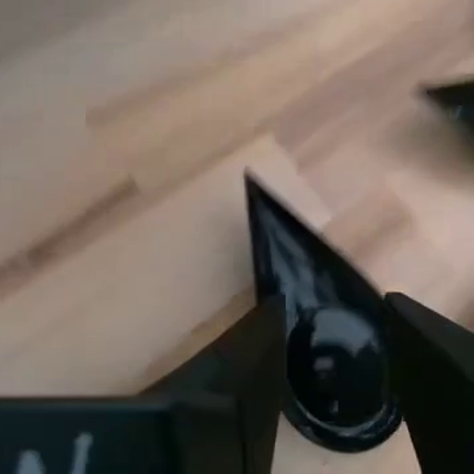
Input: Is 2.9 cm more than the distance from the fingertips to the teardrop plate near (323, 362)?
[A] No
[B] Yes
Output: B
